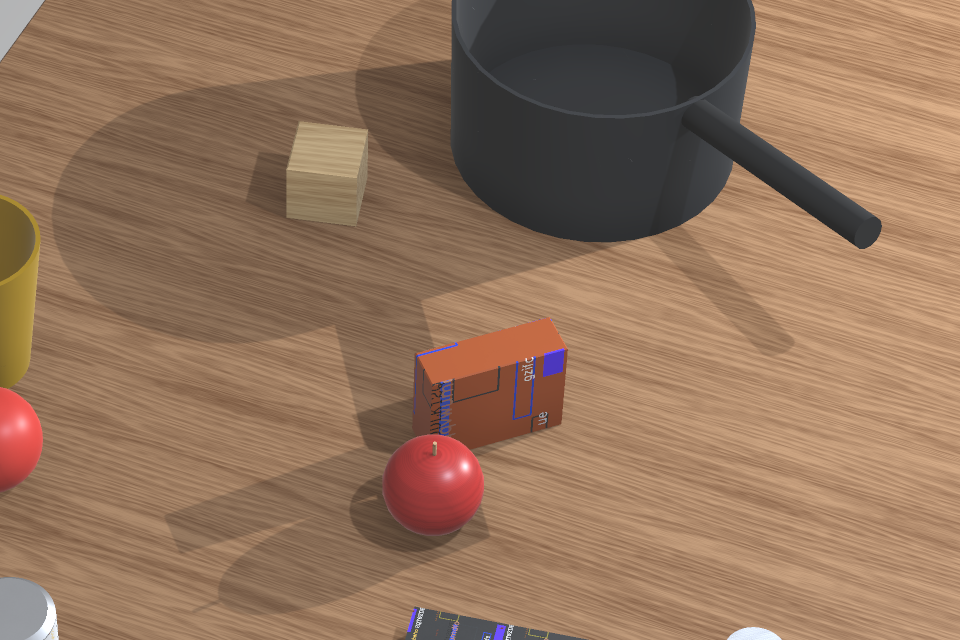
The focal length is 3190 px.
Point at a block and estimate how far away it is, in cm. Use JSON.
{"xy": [327, 173], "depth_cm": 207.9}
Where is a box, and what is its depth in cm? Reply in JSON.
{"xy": [491, 385], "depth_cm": 194.4}
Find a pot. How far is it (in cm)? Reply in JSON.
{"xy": [616, 154], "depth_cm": 204.8}
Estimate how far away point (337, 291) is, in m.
2.07
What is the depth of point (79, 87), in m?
2.19
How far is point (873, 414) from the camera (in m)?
2.02
